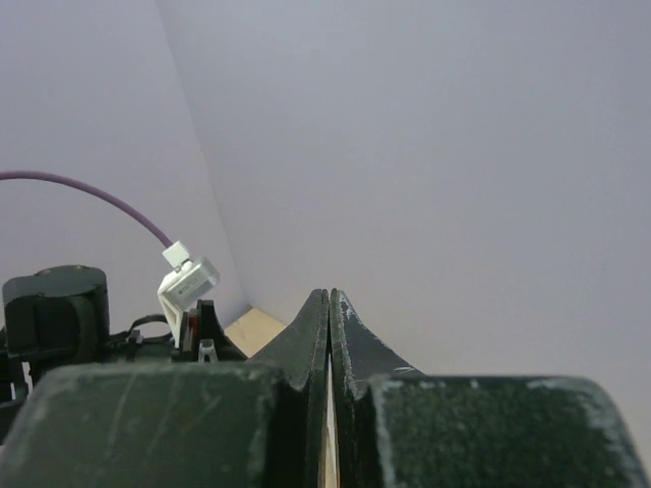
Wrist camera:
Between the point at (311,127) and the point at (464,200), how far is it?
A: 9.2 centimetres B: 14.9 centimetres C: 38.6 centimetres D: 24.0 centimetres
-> D
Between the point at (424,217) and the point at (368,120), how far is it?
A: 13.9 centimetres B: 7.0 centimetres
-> A
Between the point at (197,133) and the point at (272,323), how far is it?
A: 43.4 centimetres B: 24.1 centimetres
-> A
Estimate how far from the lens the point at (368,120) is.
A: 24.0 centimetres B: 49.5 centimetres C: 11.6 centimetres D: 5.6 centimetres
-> B
